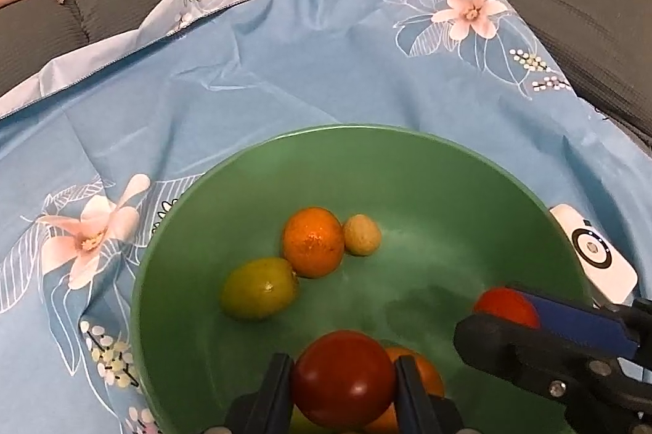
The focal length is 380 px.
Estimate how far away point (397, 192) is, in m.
0.232
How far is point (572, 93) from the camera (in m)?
0.376
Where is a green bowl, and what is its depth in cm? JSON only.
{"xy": [461, 226], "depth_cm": 22.6}
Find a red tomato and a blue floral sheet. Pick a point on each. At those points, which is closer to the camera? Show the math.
Red tomato: at (345, 373), depth ≈ 10.2 cm
Blue floral sheet: at (44, 384), depth ≈ 18.1 cm
Depths: 10.2 < 18.1
Closer to the camera: red tomato
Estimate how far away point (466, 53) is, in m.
0.444
